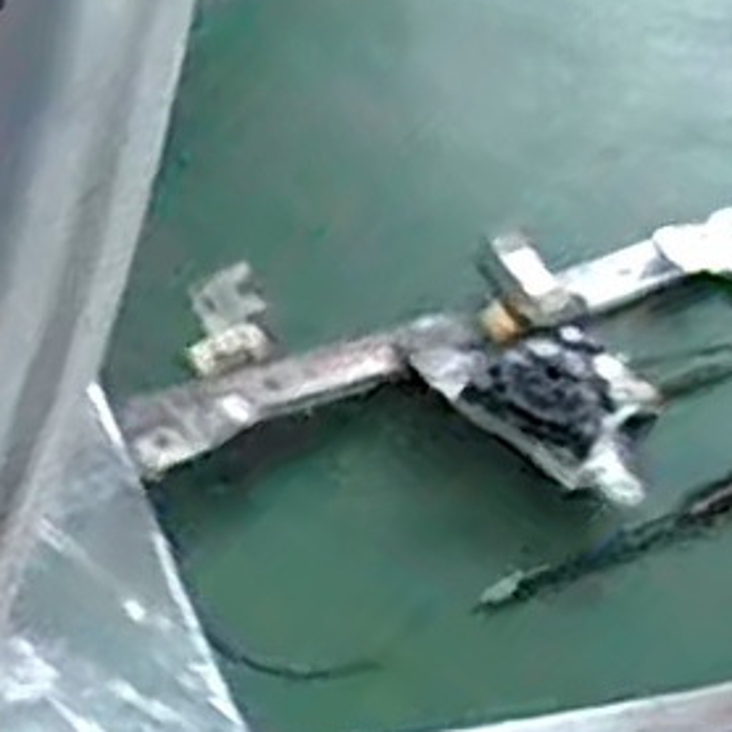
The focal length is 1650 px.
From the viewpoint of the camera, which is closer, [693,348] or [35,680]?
[35,680]

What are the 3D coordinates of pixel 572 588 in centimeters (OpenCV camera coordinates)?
(13.1, 14.1, 105.0)

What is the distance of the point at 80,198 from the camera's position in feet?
1.256

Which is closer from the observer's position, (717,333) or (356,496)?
(356,496)

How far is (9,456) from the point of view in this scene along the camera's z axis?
0.395 meters

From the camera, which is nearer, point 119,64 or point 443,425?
point 119,64

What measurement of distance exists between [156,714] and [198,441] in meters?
0.172

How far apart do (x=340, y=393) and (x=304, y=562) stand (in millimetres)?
111

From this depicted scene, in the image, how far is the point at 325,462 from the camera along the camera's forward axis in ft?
3.425

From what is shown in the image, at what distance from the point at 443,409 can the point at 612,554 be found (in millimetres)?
142

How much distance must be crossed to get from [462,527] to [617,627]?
0.121 m

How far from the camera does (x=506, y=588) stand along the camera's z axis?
3.343 feet

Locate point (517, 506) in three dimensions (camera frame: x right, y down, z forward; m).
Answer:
(0.096, 0.089, 1.048)

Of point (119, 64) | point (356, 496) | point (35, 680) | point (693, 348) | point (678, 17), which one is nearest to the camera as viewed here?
point (119, 64)

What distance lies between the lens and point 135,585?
985mm

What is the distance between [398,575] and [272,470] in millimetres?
103

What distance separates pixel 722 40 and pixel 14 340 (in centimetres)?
109.3

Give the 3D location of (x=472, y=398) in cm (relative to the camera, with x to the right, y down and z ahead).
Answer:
(6.9, 2.2, 108.5)

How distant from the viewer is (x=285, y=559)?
1.035 m

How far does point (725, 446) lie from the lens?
117.2 centimetres

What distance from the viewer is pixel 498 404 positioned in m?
1.079

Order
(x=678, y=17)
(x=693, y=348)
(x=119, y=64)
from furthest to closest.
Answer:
(x=678, y=17)
(x=693, y=348)
(x=119, y=64)

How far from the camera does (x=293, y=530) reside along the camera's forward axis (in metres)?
1.034
